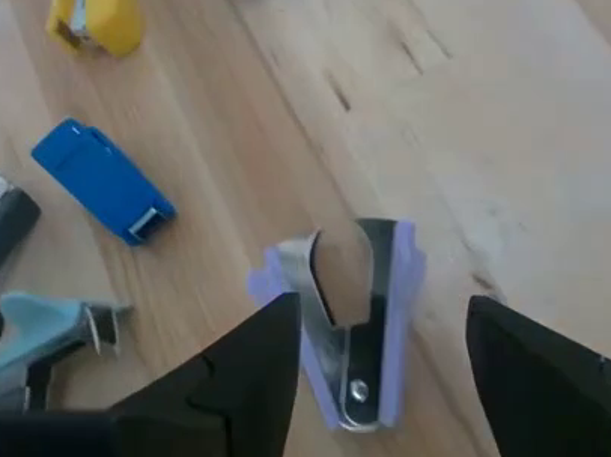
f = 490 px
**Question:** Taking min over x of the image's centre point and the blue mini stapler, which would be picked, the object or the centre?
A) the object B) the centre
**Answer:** A

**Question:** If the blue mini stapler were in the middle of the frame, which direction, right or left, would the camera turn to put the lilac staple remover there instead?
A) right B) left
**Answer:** A

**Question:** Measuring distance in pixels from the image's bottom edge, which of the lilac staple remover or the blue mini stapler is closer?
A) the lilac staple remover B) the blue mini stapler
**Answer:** A

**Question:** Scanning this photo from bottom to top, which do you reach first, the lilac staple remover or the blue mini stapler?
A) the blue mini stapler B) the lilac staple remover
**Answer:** B

